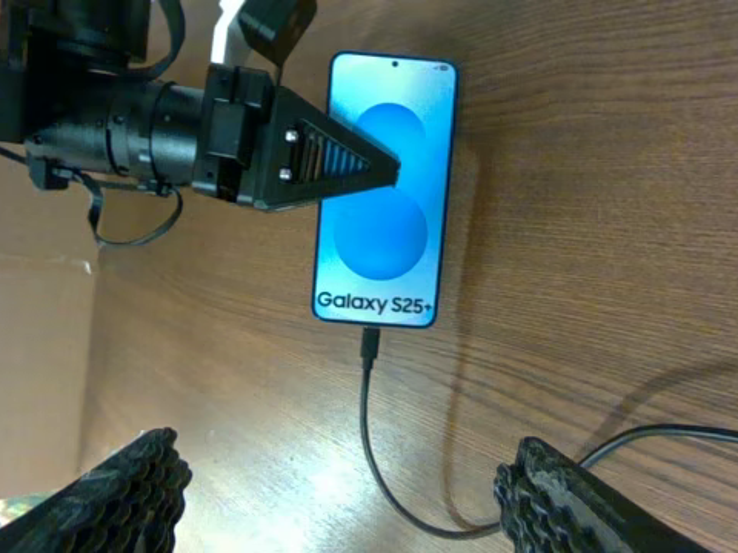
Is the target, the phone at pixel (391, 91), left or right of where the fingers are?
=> The phone? right.
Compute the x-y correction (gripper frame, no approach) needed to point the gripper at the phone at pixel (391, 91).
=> It's 2 cm to the right and 5 cm up in the gripper's frame.
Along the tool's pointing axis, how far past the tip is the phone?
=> 23 cm.
